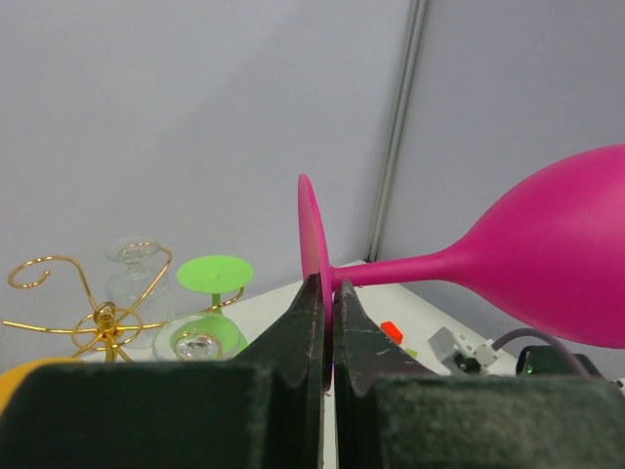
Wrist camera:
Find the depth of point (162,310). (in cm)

about 48.9 cm

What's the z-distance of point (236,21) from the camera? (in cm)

about 70.6 cm

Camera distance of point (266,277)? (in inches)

about 39.6 in

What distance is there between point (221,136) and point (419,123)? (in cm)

about 49.5 cm

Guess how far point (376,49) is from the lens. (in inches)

about 36.4 in

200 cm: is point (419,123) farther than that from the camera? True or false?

false

